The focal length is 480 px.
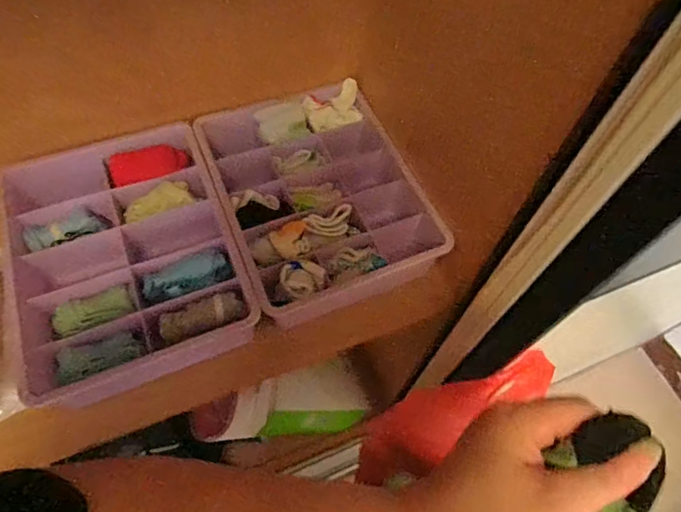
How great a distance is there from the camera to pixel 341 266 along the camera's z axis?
58.5 cm

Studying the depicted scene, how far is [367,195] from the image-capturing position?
61.8cm

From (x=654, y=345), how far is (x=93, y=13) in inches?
61.29

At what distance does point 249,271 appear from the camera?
538mm

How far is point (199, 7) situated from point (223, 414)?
2.160 feet

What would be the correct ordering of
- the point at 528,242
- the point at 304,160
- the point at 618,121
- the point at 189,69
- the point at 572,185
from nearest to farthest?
the point at 618,121 → the point at 572,185 → the point at 528,242 → the point at 304,160 → the point at 189,69

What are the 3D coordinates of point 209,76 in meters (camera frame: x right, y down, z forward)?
(-0.212, -0.290, 0.775)

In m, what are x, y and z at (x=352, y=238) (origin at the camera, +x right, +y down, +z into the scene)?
(0.015, -0.022, 0.590)

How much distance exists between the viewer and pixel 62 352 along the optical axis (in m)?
0.505

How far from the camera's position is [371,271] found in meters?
0.555

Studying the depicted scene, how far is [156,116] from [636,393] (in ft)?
4.780

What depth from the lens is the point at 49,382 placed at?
19.68 inches

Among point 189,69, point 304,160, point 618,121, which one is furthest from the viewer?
point 189,69

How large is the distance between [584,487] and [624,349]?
127.5cm

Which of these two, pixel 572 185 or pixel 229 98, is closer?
pixel 572 185

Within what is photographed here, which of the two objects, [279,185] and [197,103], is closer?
[279,185]

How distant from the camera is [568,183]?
33.9cm

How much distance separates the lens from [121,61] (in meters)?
0.679

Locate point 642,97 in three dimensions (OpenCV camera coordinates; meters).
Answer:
(0.166, -0.088, 0.264)

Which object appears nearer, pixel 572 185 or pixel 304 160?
pixel 572 185

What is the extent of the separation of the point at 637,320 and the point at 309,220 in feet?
3.500

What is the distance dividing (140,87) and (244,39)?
182 mm

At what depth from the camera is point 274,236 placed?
1.872ft
